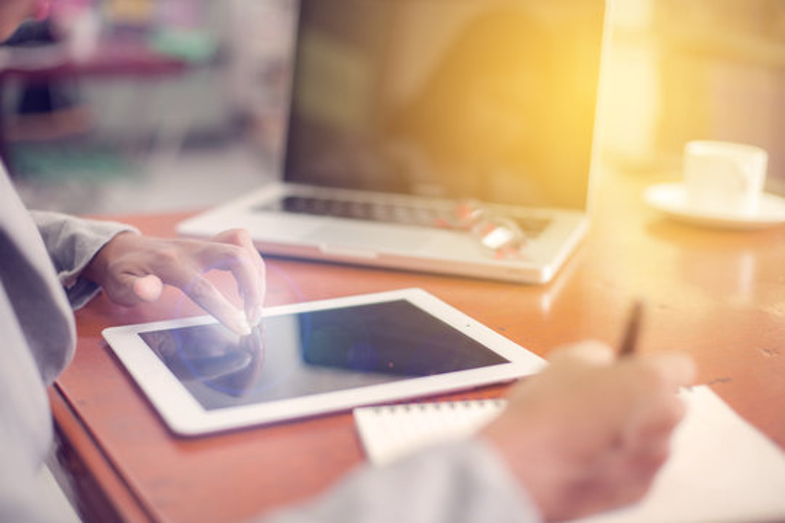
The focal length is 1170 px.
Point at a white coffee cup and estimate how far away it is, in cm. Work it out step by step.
Position in the image: (724, 176)
Edges: (683, 169), (762, 183)
Apparent size = sqrt((762 - 683)^2 + (183 - 169)^2) = 80 px
Actual size ≈ 7.2 cm
Depth = focal length * actual size / apparent size = 1170 * 7.2 / 80 = 105.3 cm
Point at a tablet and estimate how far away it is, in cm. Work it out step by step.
Position in the image: (313, 359)
Edges: (130, 372), (535, 355)
Apparent size = sqrt((535 - 130)^2 + (372 - 355)^2) = 405 px
Actual size ≈ 25.3 cm
Depth = focal length * actual size / apparent size = 1170 * 25.3 / 405 = 73.1 cm
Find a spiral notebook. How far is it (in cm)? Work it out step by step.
Position in the image: (420, 424)
Edges: (361, 436), (503, 408)
Apparent size = sqrt((503 - 361)^2 + (436 - 408)^2) = 145 px
Actual size ≈ 8.0 cm
Depth = focal length * actual size / apparent size = 1170 * 8.0 / 145 = 64.6 cm
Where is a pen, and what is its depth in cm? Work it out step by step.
Position in the image: (631, 330)
Edges: (625, 355), (640, 299)
Apparent size = sqrt((640 - 625)^2 + (355 - 299)^2) = 58 px
Actual size ≈ 2.9 cm
Depth = focal length * actual size / apparent size = 1170 * 2.9 / 58 = 58.5 cm
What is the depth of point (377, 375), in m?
0.709
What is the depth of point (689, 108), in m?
1.320
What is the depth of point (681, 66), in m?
1.315
